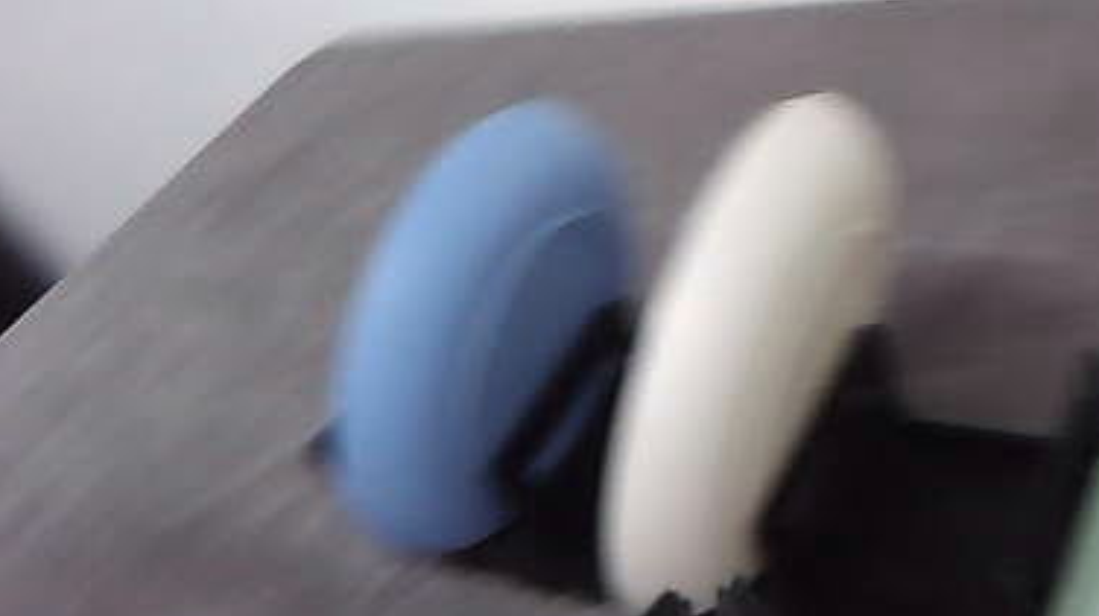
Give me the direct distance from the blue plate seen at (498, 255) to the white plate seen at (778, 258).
approx. 125 millimeters
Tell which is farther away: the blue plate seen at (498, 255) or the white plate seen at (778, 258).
the blue plate
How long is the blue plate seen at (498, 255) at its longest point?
approx. 182 millimeters
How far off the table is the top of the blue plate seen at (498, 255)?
approx. 186 millimeters
